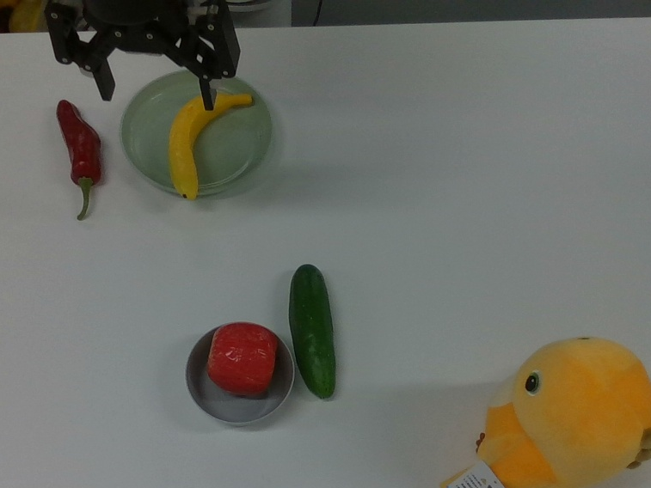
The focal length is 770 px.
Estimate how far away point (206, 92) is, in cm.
65.4
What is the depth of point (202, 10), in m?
0.59
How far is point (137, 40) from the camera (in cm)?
61.2
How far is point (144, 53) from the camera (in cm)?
62.4
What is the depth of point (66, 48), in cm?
62.8
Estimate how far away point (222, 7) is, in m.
0.59
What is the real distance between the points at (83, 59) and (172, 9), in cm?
10.3
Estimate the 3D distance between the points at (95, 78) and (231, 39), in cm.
12.7
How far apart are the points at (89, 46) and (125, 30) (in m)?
0.06
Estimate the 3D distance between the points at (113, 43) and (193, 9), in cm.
7.1
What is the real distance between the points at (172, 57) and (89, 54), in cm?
7.4
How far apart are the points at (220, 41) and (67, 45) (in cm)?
13.0
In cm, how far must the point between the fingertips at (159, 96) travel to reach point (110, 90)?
4.4
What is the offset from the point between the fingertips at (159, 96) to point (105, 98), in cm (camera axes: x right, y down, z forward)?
-4.7, 0.3, -0.5
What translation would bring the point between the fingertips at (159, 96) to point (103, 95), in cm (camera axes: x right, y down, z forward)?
-4.8, 0.2, -0.8
